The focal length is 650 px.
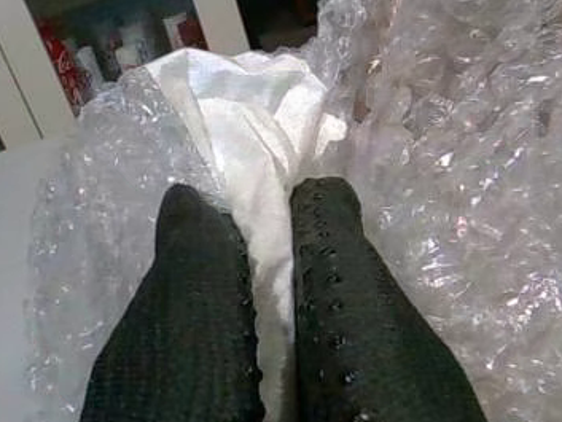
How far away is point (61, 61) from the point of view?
976 millimetres

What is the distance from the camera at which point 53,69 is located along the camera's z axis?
96.3 cm

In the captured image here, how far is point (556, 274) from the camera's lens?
0.103 meters

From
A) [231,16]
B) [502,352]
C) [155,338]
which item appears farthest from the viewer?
[231,16]

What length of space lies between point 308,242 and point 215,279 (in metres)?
0.013

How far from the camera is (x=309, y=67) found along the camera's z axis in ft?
0.381

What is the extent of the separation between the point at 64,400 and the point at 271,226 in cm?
6.8

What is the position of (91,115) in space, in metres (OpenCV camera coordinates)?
(-0.038, -0.019, 0.124)

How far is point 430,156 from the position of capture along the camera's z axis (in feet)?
0.370

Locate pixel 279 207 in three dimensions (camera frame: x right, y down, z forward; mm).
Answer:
(0, -1, 89)

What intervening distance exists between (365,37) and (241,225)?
0.160 feet

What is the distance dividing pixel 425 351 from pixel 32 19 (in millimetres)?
990

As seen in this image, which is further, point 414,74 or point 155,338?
point 414,74

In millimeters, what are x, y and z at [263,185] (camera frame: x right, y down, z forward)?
(-3, -4, 94)

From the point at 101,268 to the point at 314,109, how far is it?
5.0 centimetres

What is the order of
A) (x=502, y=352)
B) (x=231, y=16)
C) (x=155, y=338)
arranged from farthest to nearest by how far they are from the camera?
1. (x=231, y=16)
2. (x=502, y=352)
3. (x=155, y=338)

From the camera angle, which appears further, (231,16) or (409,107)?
(231,16)

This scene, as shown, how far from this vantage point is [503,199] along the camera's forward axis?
10.8cm

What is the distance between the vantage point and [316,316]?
69mm

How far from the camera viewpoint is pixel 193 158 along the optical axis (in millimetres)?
104

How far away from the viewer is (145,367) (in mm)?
62
